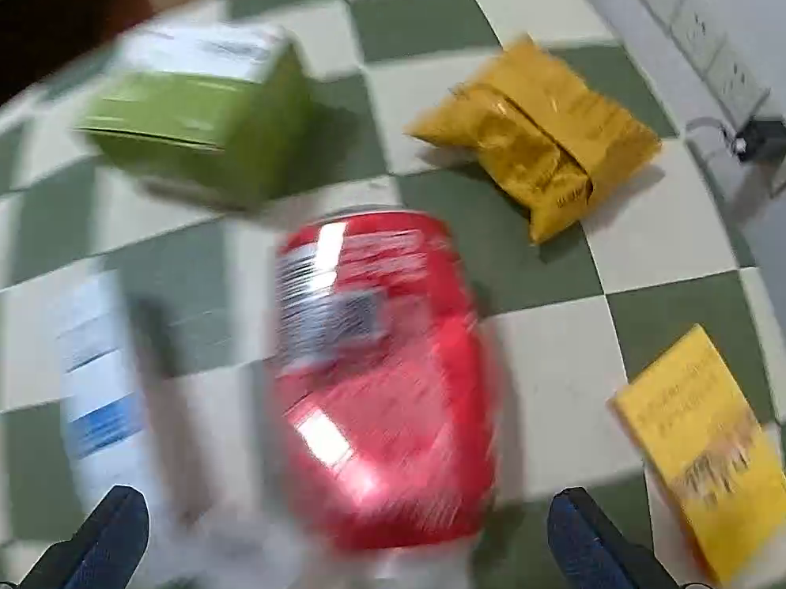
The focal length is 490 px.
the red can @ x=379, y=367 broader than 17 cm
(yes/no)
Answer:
no
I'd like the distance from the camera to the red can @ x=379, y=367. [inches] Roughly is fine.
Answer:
The camera sees the red can @ x=379, y=367 at a depth of 6 in.
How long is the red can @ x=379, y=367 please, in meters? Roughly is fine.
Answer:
The estimated length of the red can @ x=379, y=367 is 0.10 m.
